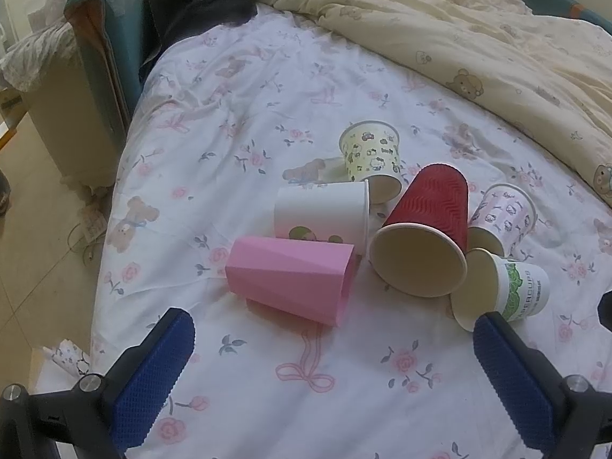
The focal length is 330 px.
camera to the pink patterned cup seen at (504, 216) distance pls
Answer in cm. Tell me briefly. About 29.5 cm from the camera.
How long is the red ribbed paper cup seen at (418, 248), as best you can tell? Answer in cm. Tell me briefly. Approximately 12.1 cm.
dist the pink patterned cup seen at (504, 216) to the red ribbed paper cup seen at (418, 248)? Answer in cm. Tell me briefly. Around 10.9 cm, point to point.
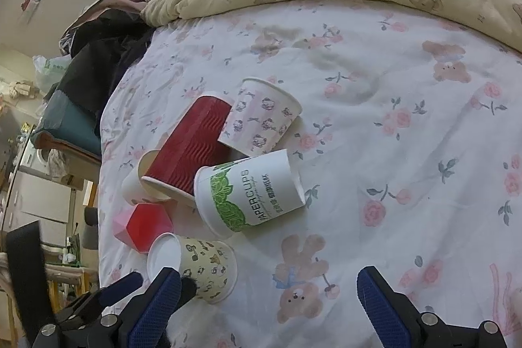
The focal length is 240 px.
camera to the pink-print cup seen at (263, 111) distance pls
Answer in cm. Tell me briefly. About 21.4 cm from the camera.
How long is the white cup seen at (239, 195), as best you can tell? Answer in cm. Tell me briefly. Approximately 8.8 cm.
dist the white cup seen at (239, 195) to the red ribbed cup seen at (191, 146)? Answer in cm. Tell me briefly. Around 8.8 cm, point to point.
